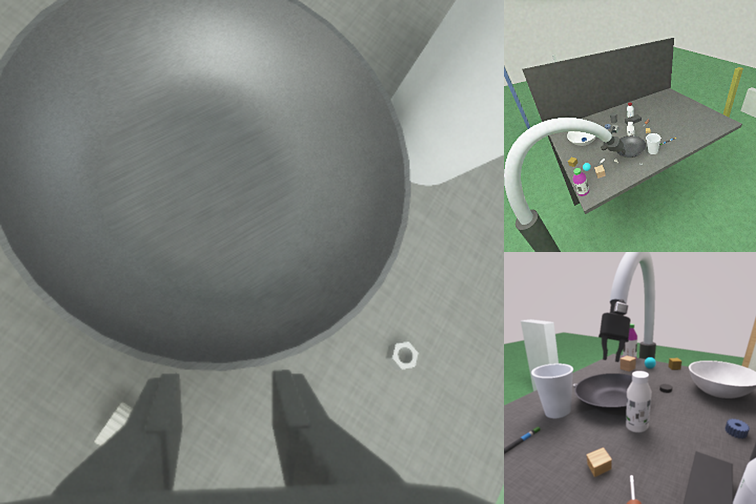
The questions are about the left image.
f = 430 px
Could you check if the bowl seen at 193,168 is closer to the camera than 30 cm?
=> Yes.
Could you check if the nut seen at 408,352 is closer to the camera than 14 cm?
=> No.
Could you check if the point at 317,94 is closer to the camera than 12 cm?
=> No.
